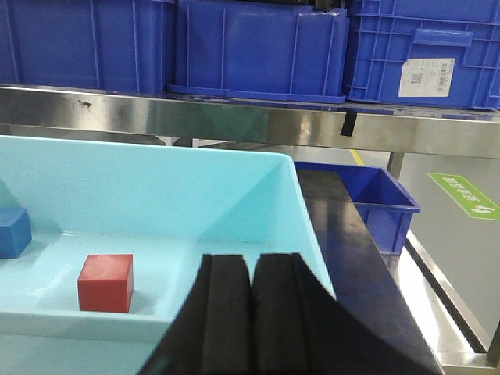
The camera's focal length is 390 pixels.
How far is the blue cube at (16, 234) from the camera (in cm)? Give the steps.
Actual size: about 4.7 cm
Edges: (16, 208), (16, 258)
Size in pixels = 258 - 208 = 50 px
Depth = focal length * actual size / size in pixels = 390 * 4.7 / 50 = 36.7 cm
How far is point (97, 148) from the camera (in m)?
0.375
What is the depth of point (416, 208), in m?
1.114
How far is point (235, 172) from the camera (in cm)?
38.2
